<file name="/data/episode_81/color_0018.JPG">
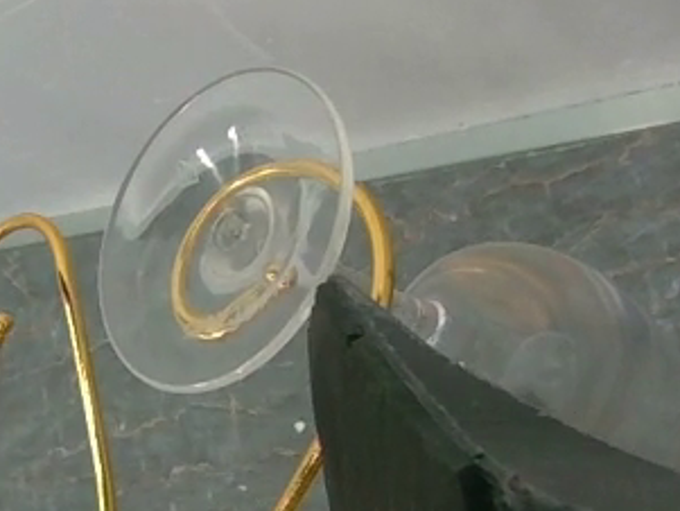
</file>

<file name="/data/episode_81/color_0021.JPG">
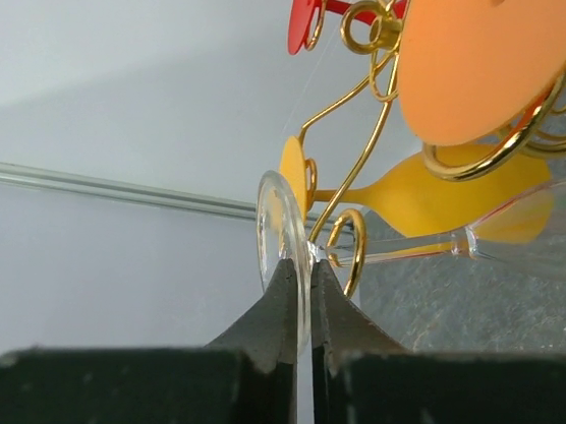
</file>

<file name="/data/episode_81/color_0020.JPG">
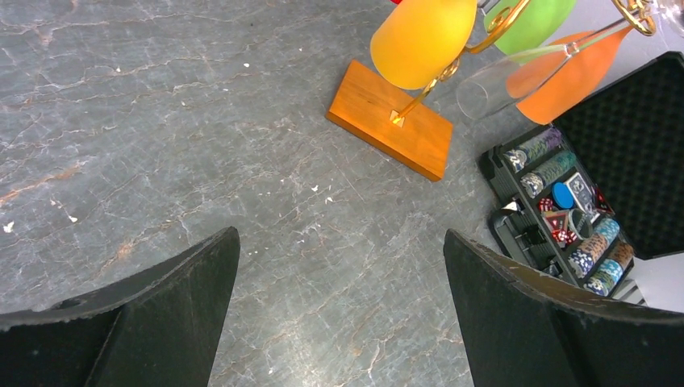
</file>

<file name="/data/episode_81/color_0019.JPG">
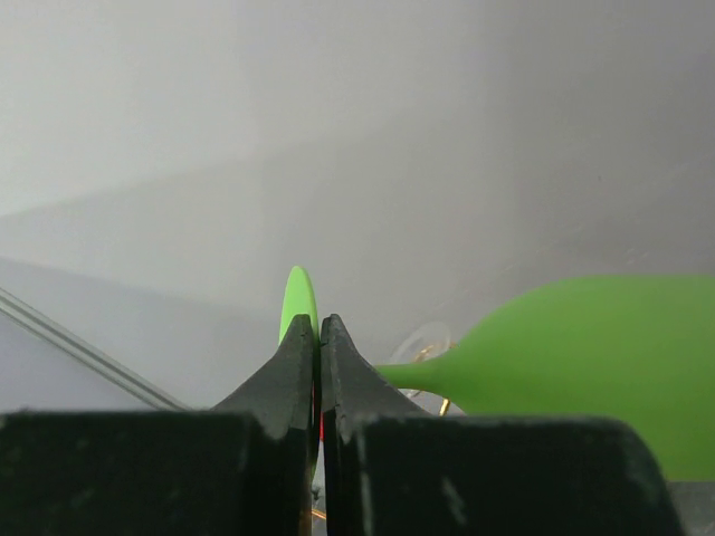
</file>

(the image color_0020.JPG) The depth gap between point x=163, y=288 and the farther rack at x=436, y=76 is 282 mm.
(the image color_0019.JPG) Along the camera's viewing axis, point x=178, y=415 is 34 mm out.
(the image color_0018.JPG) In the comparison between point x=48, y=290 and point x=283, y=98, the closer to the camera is point x=283, y=98.
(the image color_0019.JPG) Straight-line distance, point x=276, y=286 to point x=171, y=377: 405 mm.
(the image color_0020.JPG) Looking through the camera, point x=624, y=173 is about 653 mm away.
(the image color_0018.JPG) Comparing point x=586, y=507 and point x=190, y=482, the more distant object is point x=190, y=482.
